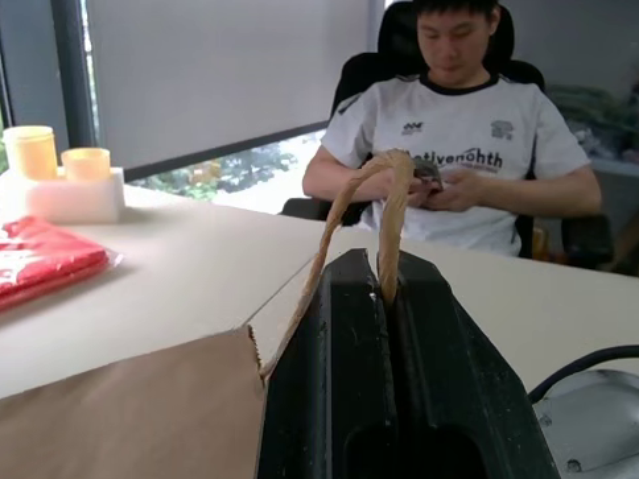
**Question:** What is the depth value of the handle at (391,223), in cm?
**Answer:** Around 8.3cm.

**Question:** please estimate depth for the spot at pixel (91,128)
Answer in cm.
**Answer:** Depth: 100.9cm.

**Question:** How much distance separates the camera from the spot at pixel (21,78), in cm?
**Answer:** It's 100.5cm away.

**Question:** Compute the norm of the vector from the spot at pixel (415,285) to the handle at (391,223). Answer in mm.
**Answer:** Roughly 12mm in a straight line.

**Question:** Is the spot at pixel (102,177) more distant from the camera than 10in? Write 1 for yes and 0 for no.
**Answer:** 1

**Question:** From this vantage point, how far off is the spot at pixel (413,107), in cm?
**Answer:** Estimated at 109.1cm.

